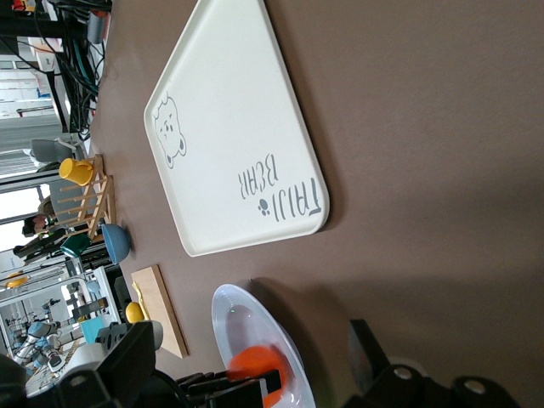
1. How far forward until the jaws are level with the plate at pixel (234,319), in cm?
I'd say 28.1 centimetres.
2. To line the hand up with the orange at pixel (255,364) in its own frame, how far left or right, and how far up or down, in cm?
Go 0.9 centimetres to the left and 15.0 centimetres down.
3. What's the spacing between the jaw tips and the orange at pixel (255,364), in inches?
approx 10.0 inches
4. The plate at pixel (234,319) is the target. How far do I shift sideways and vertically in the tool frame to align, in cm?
The alignment correction needed for the plate at pixel (234,319) in the end effector's frame is 4.2 centimetres to the left and 13.2 centimetres down.
